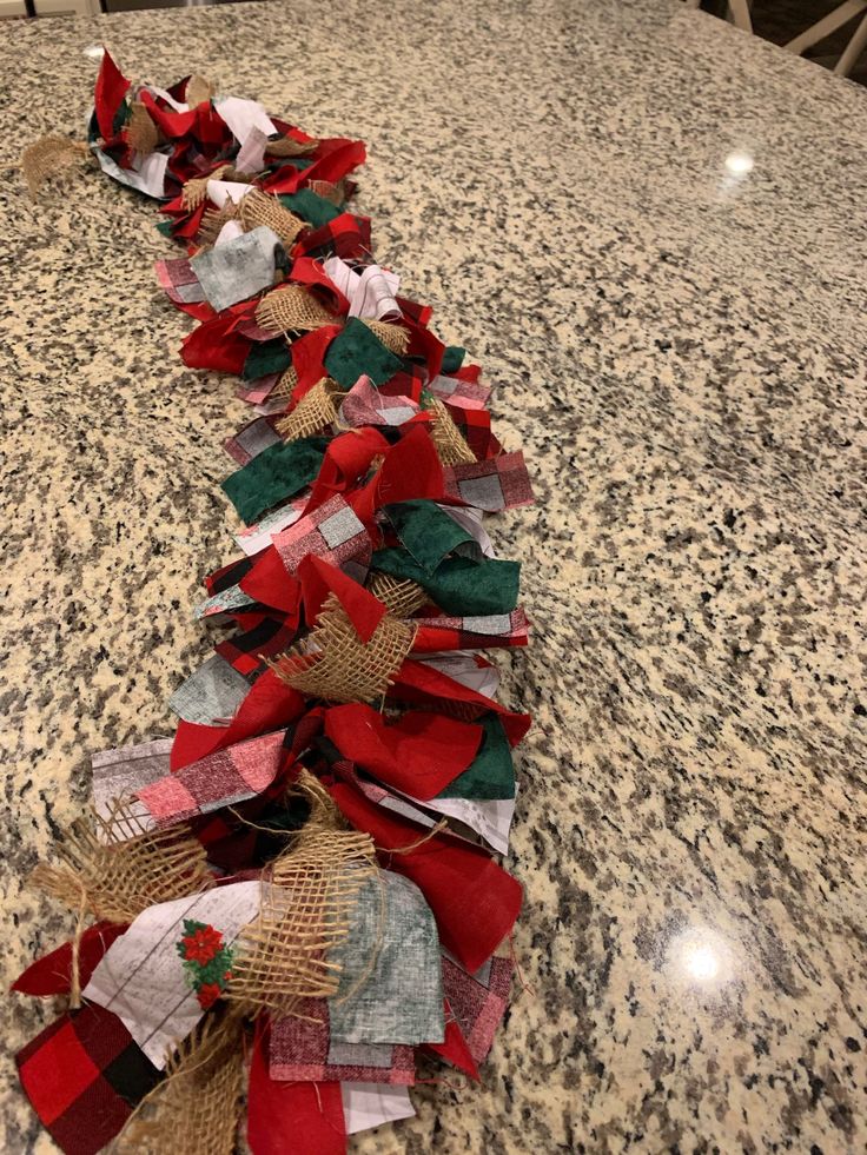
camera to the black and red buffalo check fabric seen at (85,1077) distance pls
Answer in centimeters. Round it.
47 centimetres.

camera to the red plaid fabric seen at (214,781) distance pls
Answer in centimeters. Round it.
52 centimetres.

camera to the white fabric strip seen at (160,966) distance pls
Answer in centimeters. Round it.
47 centimetres.

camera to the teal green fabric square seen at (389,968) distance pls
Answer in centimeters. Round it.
48 centimetres.

